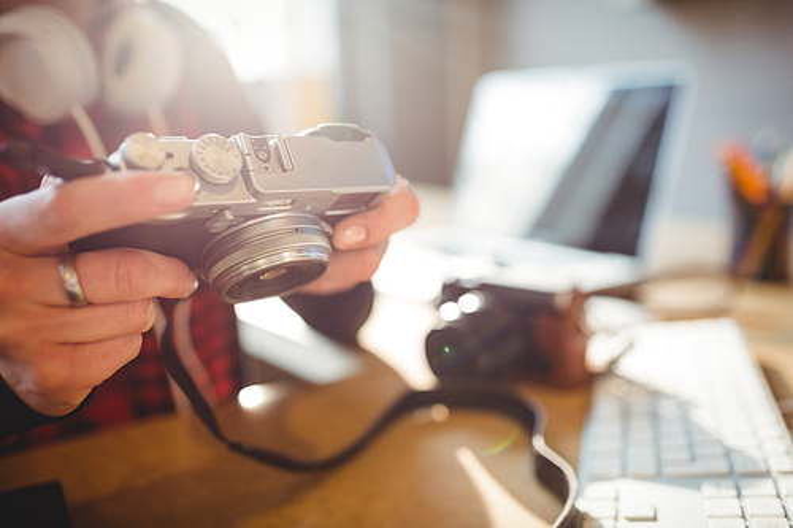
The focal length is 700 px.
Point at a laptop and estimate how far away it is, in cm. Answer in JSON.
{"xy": [563, 176], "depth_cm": 62.3}
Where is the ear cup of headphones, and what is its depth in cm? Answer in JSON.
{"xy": [140, 62], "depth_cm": 39.1}
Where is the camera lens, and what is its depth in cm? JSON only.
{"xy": [267, 257], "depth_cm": 27.6}
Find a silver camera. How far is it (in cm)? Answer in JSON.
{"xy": [257, 203], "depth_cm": 26.9}
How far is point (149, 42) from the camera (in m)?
0.388
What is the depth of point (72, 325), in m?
0.257
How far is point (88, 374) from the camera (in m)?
0.264
